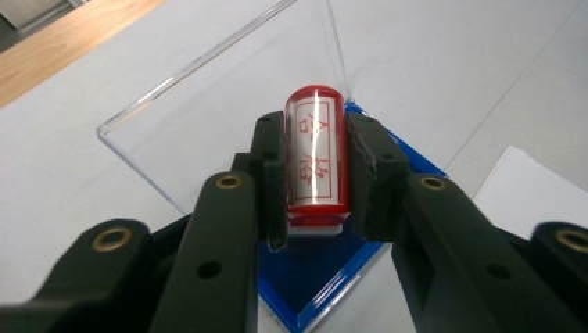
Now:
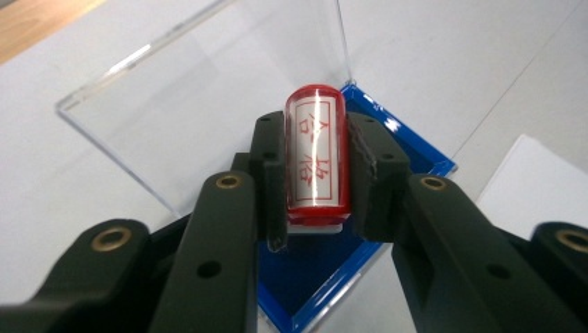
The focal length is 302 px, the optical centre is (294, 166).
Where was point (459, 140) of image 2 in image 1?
[451, 152]
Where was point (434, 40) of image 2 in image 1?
[428, 59]
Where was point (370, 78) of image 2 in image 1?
[368, 95]
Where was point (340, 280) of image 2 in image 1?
[341, 281]
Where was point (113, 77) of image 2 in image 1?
[142, 104]
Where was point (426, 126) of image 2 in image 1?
[420, 140]
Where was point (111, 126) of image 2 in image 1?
[139, 145]
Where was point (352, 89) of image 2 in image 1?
[352, 106]
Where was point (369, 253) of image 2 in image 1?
[369, 255]
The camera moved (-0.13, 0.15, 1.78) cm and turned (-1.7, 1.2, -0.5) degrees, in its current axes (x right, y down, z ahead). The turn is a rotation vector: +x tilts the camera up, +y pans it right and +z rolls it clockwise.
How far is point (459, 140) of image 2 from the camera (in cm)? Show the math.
In image 1: (451, 152)
Lens distortion: small
Without the rotation = (451, 152) rotated by (1.7, -1.2, 0.5) degrees = (443, 145)
Shift in x = 443 - 459 = -16 px
Pixels from centre = 443 - 294 = 149 px
Depth = (focal length × move right - pixels from centre × move ahead) / shift = (302 × (-0.13) - 149 × 1.78) / (-16) = (-39.26 - 265.22) / (-16) = -304.48 / (-16) = 19.0 cm
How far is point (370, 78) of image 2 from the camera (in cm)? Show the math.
In image 1: (368, 95)
Lens distortion: small
Without the rotation = (368, 95) rotated by (1.7, -1.2, 0.5) degrees = (363, 86)
Shift in y = 86 - 78 = 8 px, too small to triangulate
Depth by eye ≈ 21.8 cm
